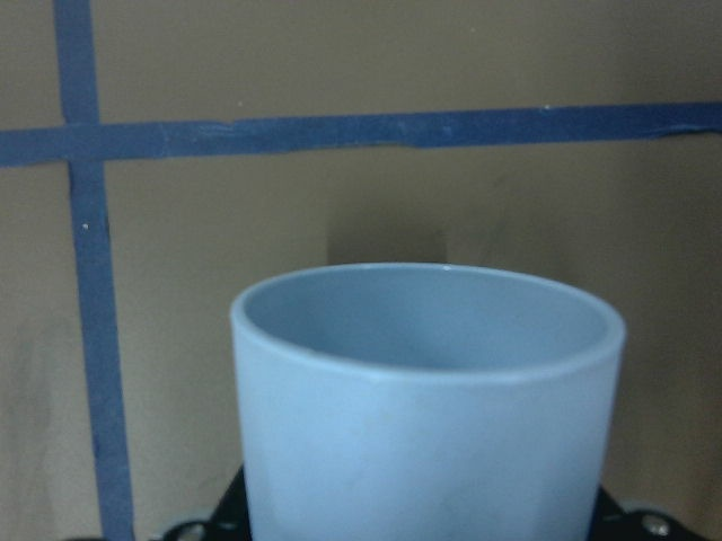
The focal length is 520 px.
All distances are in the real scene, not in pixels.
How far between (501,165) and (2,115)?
0.458 ft

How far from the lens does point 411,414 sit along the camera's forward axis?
86 mm

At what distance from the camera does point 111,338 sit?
151mm

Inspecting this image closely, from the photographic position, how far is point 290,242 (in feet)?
0.493

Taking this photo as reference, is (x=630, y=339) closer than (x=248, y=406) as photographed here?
No

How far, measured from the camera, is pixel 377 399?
0.087 m

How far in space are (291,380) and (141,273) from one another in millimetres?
74

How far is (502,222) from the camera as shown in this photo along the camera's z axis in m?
0.152

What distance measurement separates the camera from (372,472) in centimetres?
8.9

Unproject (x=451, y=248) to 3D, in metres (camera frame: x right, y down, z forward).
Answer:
(0.026, -0.007, 0.152)

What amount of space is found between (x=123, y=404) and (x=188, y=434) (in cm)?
2.1

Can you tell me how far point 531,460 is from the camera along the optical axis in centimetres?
9.5

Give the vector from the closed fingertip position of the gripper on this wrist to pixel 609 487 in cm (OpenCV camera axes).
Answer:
(6.4, 0.9, 0.0)

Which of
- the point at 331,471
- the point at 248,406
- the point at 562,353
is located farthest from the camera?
the point at 562,353

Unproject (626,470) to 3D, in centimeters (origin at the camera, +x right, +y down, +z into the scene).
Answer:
(8.1, 6.1, 16.0)

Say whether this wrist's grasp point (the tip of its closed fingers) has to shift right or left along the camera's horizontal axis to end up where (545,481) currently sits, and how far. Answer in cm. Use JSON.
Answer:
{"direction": "right", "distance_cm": 2.2}

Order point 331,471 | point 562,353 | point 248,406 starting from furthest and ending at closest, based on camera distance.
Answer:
1. point 562,353
2. point 248,406
3. point 331,471

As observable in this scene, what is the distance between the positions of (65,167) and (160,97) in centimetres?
3.3

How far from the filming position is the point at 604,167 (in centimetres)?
15.2

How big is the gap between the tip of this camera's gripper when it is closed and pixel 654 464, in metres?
0.078

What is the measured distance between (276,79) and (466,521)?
119mm

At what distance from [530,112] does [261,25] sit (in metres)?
0.079

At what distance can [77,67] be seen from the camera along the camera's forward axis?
14.3cm

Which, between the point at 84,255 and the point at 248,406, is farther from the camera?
the point at 84,255

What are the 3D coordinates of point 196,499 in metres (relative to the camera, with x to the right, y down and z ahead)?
(-0.049, 0.068, 0.156)

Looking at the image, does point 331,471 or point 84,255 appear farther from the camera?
point 84,255

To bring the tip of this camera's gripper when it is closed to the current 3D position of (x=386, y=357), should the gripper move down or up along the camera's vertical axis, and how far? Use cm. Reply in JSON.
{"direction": "up", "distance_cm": 3.4}
